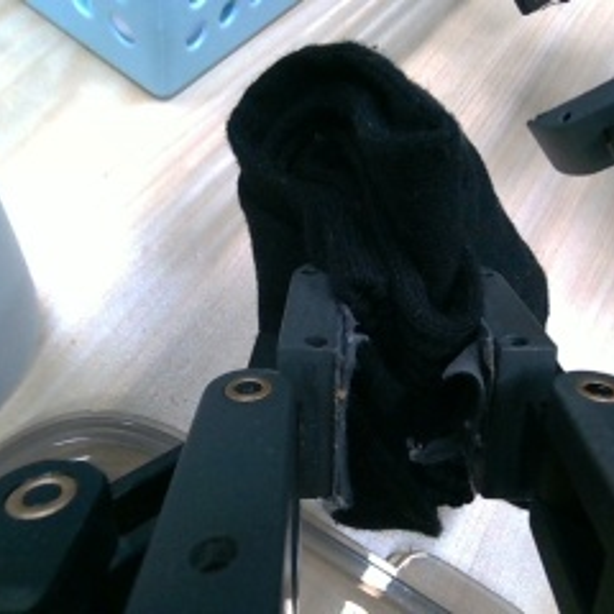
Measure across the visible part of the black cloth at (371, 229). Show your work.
Actual size ≈ 6.7 cm
Opposite edges: (298, 51), (455, 434)
Size in the image = √((455 - 298)² + (434 - 51)²) = 414 px
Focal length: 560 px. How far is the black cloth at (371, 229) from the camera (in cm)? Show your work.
Depth = focal length · actual size / size in the image = 560 · 6.7 / 414 = 9.1 cm
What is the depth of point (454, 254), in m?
0.090
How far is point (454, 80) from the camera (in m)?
0.222
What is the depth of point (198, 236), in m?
0.165
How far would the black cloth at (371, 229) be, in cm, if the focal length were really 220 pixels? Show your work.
Depth = focal length · actual size / size in the image = 220 · 6.7 / 414 = 3.6 cm
